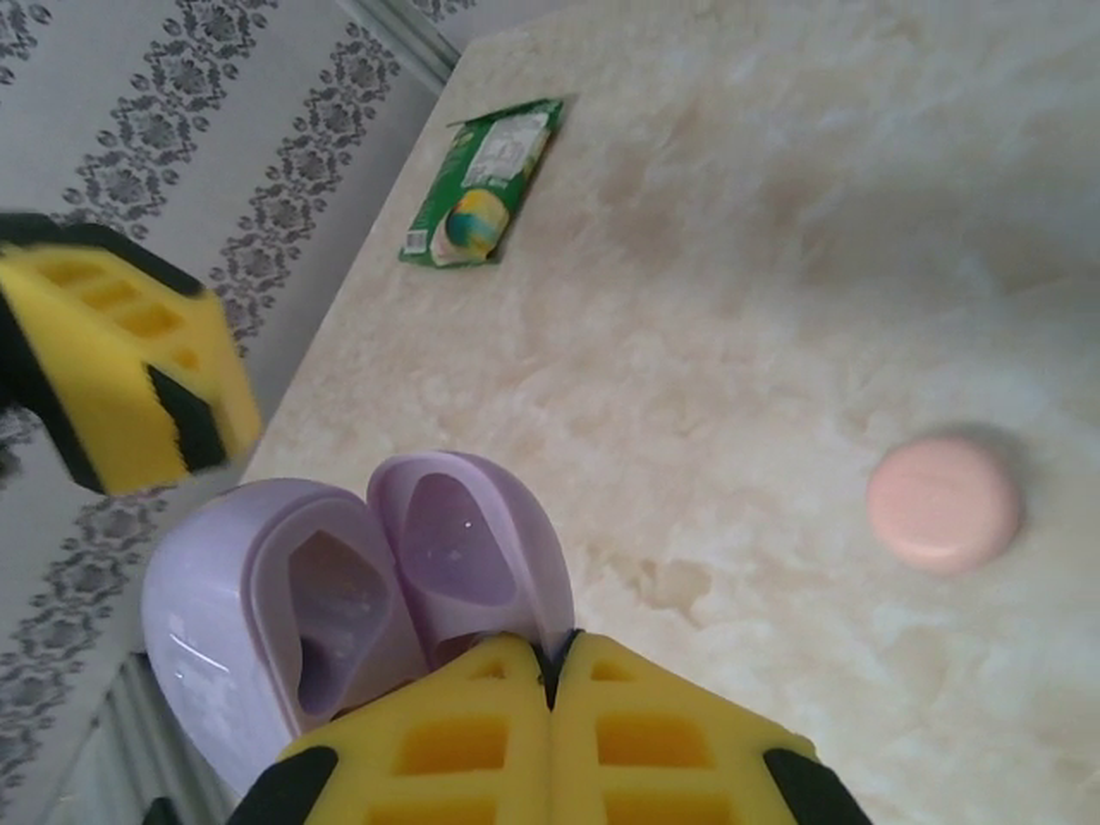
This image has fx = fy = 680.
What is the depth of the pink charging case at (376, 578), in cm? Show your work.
Real size ≈ 4.9 cm
Endpoints: (157, 677), (539, 505)
Size in pixels = √((539 - 157)² + (677 - 505)²) = 419 px
Depth = focal length × real size / size in pixels = 680 × 4.9 / 419 = 8.0 cm
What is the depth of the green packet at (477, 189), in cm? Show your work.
Real size ≈ 14.9 cm
Endpoints: (441, 267), (517, 105)
Size in pixels = √((517 - 441)² + (267 - 105)²) = 179 px
Depth = focal length × real size / size in pixels = 680 × 14.9 / 179 = 56.6 cm
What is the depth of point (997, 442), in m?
0.248
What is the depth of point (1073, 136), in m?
0.273
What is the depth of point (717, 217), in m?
0.388
